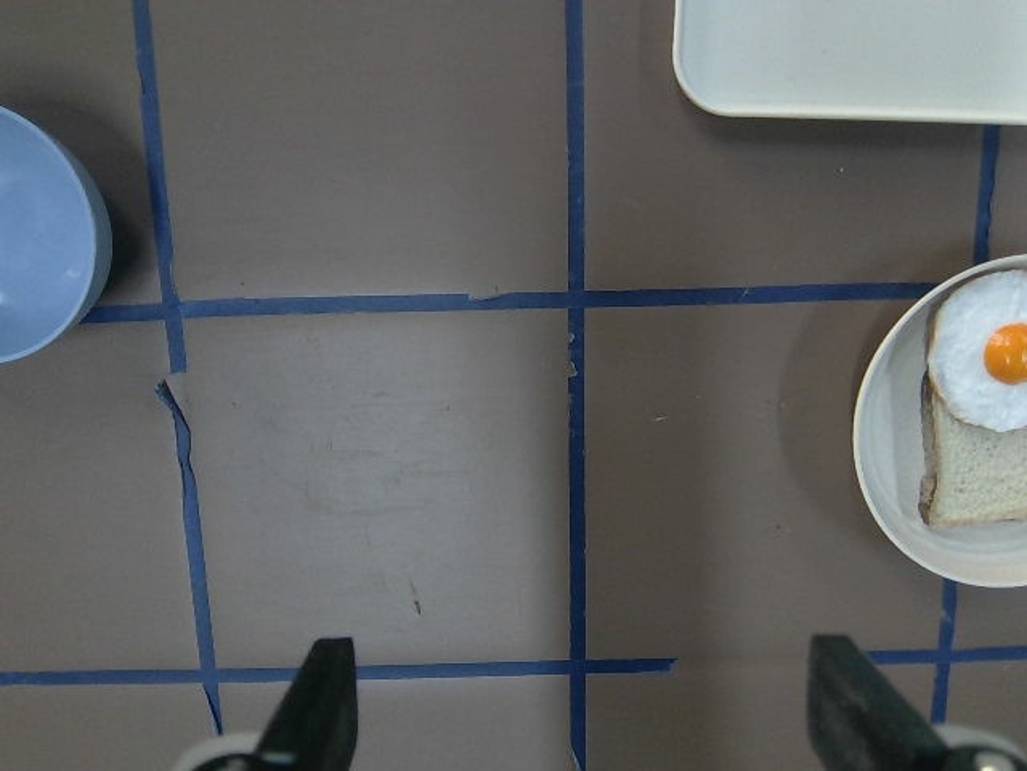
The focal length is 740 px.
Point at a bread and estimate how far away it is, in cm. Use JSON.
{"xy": [974, 481], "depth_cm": 44.9}
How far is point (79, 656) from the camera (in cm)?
48.1
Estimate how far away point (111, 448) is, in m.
0.456
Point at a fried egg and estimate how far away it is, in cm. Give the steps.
Pixel: (979, 341)
Edges: (977, 278), (977, 424)
Size in the image = 424 - 278 = 146 px
Physical size ≈ 8.5 cm
Distance = focal length * physical size / size in the image = 740 * 8.5 / 146 = 43.1 cm
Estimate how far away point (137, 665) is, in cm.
48.3
